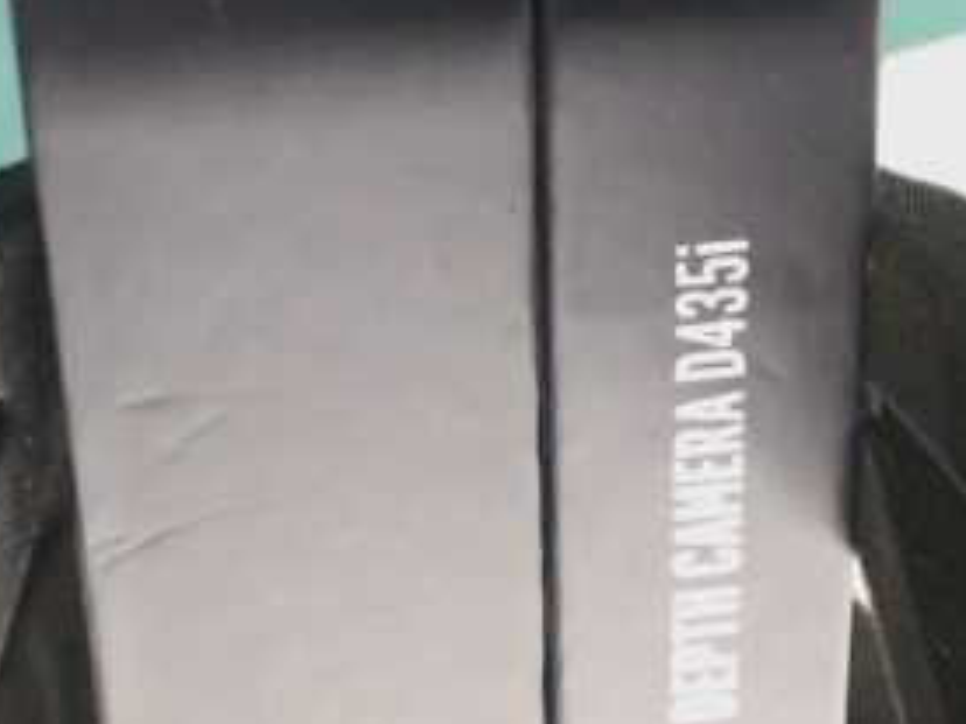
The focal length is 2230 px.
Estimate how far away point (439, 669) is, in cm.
14.5
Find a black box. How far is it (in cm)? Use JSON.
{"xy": [456, 61], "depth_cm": 13.0}
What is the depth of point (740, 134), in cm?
13.3
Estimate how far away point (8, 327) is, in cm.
14.4
